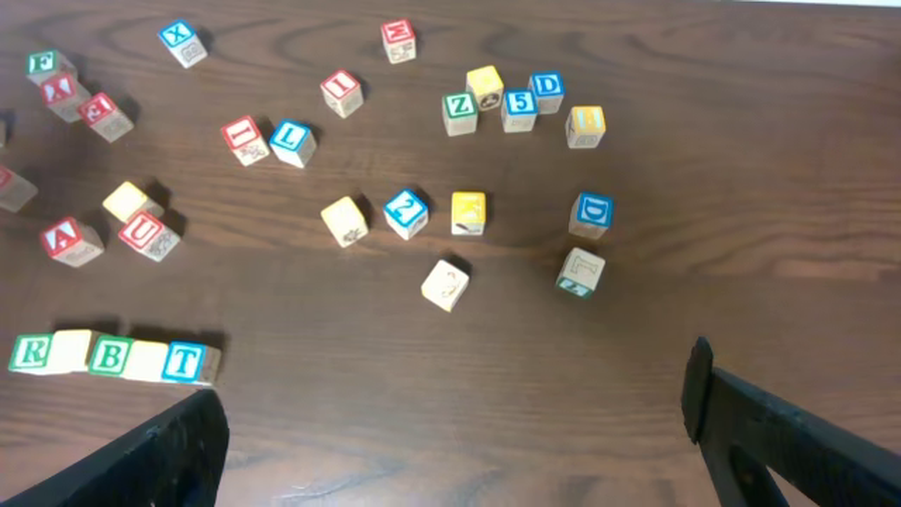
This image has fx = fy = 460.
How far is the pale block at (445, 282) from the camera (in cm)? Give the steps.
Physical size ≈ 3.5 cm
Endpoints: (434, 302), (455, 267)
Apparent size = √((455 - 434)² + (302 - 267)²) = 41 px
Depth = focal length · physical size / apparent size = 460 · 3.5 / 41 = 39.3 cm
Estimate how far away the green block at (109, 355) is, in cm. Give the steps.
Physical size ≈ 3.0 cm
Endpoints: (104, 374), (115, 337)
Apparent size = √((115 - 104)² + (374 - 337)²) = 39 px
Depth = focal length · physical size / apparent size = 460 · 3.0 / 39 = 35.4 cm
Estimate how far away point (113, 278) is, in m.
0.421
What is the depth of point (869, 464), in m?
0.060
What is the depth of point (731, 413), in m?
0.081
